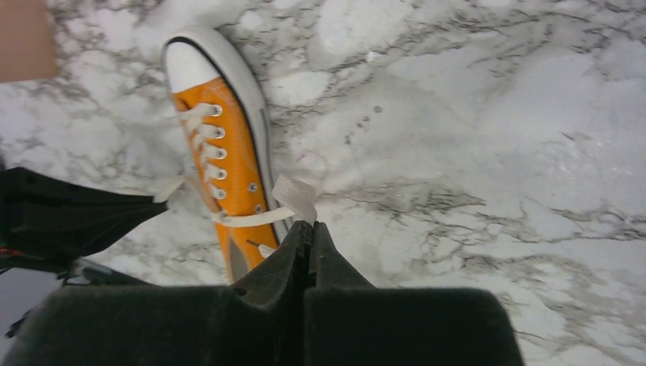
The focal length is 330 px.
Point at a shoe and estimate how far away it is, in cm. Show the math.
Position in the image: (216, 95)
Opposite edges: (194, 26), (265, 247)
Size in pixels = sqrt((265 - 194)**2 + (247 - 26)**2) = 232 px
True size ~ 18.6 cm
Depth = focal length * true size / size in pixels = 330 * 18.6 / 232 = 26.5 cm
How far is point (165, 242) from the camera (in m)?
0.456
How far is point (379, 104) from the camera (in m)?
0.242
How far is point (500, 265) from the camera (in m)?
0.246
